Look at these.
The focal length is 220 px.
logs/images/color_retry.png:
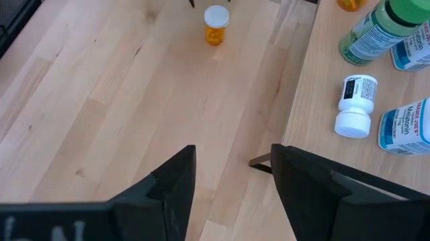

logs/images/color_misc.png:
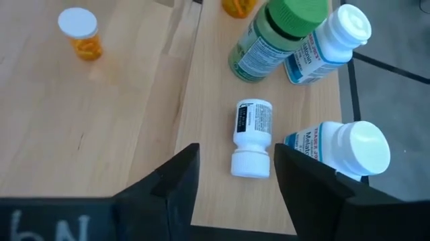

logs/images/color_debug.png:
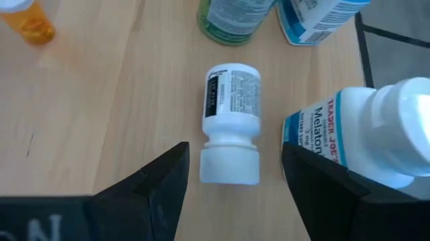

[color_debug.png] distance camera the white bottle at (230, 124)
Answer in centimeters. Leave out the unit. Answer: 11.2
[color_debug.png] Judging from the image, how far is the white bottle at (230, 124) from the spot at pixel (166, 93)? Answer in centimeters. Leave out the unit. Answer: 5.2
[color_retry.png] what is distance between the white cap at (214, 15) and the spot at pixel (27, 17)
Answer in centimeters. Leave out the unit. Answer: 38.7
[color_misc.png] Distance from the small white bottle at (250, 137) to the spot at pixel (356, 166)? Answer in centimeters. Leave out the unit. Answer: 7.8
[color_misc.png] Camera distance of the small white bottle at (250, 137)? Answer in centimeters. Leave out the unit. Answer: 18.3
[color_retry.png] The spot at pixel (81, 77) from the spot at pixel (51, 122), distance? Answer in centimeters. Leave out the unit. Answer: 9.7
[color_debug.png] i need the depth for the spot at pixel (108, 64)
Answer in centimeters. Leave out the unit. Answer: 28.7
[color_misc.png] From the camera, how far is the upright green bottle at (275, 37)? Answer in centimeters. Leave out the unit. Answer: 17.6
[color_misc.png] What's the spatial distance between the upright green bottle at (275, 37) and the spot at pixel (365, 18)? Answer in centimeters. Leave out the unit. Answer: 9.1
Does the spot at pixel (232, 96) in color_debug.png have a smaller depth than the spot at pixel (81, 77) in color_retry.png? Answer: yes
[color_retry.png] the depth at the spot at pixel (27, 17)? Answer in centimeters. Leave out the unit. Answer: 43.8
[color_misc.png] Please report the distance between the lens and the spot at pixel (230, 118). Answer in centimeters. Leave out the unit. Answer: 21.6
